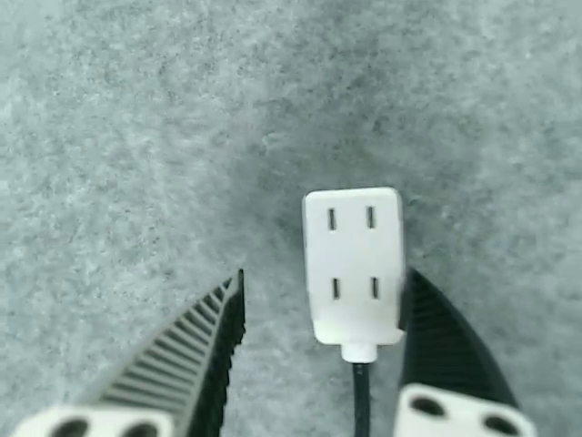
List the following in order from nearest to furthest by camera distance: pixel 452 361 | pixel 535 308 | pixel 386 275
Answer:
pixel 452 361 → pixel 386 275 → pixel 535 308

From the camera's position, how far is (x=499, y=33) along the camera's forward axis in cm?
12.9

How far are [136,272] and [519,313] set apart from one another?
0.437 ft

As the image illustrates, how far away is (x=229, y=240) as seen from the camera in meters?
0.147

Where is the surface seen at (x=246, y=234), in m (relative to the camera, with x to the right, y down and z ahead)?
(-0.012, 0.007, 0.146)

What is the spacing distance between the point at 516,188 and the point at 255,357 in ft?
0.345

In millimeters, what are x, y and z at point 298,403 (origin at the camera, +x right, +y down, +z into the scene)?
(6, 68, 149)

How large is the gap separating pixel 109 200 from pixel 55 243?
0.027m

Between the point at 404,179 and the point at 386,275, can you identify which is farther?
the point at 404,179

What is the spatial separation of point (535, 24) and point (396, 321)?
0.328 ft

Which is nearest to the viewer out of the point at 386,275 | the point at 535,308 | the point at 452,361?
the point at 452,361

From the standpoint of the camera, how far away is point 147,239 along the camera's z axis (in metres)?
0.150

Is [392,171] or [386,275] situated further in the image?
[392,171]

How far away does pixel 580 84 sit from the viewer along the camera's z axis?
0.127m

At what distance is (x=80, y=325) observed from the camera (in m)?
0.156

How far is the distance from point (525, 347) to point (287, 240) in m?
0.087

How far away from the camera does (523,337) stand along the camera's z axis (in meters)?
0.138

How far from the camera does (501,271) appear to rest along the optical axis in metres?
0.137

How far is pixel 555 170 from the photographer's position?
0.131 metres

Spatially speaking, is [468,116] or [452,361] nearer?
[452,361]

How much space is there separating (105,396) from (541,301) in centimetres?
13.2

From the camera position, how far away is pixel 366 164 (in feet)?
0.454

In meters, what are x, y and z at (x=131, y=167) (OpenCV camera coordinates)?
(-0.054, -0.017, 0.147)
